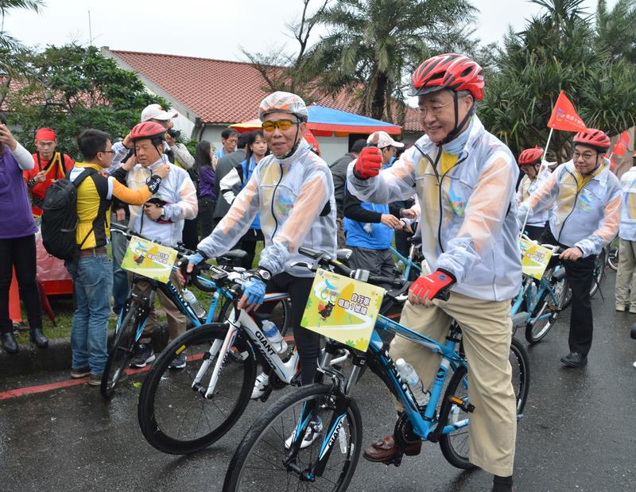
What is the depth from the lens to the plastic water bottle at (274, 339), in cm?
371.1
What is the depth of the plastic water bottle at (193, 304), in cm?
460.7
